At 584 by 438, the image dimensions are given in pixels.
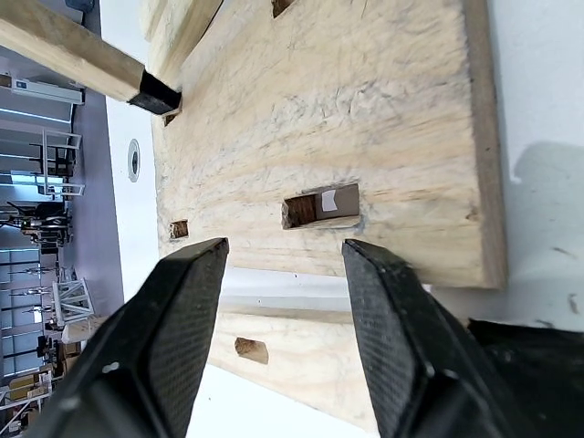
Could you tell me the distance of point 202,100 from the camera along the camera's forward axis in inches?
6.90

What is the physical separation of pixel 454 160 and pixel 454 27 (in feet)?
0.117

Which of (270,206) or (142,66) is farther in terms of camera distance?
(142,66)

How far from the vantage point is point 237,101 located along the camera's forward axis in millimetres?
143

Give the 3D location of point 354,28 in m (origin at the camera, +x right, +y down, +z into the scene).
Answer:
(0.021, -0.069, 0.094)

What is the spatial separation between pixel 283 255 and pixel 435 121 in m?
0.075

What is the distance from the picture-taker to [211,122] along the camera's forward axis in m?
0.167

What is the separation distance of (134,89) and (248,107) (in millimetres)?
102

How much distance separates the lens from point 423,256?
77 millimetres

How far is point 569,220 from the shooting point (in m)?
0.070

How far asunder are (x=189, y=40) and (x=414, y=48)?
0.565 ft

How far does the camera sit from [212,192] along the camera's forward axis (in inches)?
6.56

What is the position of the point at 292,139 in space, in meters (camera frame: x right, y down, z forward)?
(0.000, -0.039, 0.115)

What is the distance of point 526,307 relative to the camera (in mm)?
76

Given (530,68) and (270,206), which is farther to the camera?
(270,206)

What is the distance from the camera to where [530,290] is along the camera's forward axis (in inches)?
2.95

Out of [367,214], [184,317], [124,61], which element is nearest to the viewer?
[184,317]

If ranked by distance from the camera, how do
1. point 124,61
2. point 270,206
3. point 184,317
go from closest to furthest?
point 184,317 < point 270,206 < point 124,61

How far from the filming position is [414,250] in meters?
0.078

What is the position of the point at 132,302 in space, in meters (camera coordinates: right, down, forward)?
(-0.035, 0.015, 0.061)

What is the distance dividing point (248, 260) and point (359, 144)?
0.078 metres

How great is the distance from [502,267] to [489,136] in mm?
36
